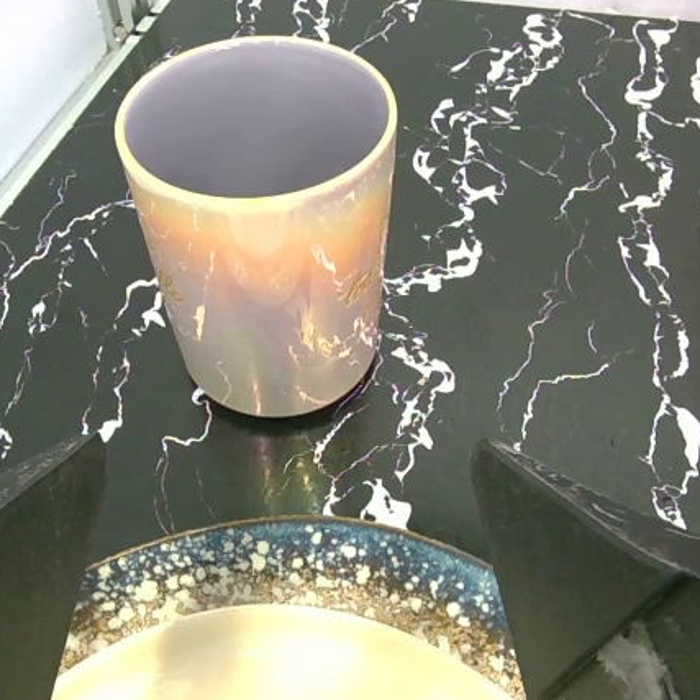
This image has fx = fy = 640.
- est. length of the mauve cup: 13.6 cm
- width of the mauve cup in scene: 7.7 cm
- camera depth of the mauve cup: 23.7 cm
